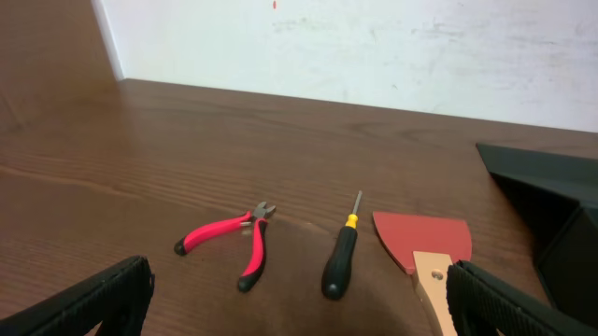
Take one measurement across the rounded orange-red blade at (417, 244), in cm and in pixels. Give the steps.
Actual size: about 8.3 cm
Opposite edges: (382, 241), (471, 250)
Size in the image = sqrt((471 - 382)^2 + (250 - 241)^2) = 89 px
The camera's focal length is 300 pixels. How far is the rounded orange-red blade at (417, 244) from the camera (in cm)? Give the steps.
Depth = focal length * actual size / size in the image = 300 * 8.3 / 89 = 28.0 cm
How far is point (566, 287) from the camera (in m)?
0.247
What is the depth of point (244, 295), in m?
0.258
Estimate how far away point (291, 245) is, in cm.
30.3
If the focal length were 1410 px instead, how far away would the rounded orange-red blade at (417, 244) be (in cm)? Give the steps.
Depth = focal length * actual size / size in the image = 1410 * 8.3 / 89 = 131.5 cm
